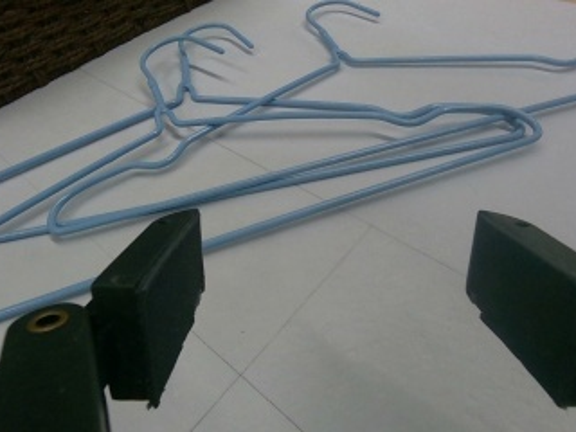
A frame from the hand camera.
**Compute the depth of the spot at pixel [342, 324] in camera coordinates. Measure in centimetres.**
16.3 cm

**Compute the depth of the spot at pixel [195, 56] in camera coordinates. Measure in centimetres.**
32.4 cm

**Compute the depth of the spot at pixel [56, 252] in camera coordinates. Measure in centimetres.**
20.5 cm

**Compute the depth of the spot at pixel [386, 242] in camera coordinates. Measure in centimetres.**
18.8 cm

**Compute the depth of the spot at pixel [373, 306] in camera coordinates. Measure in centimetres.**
16.7 cm

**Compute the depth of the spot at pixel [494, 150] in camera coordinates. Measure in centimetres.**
21.7 cm

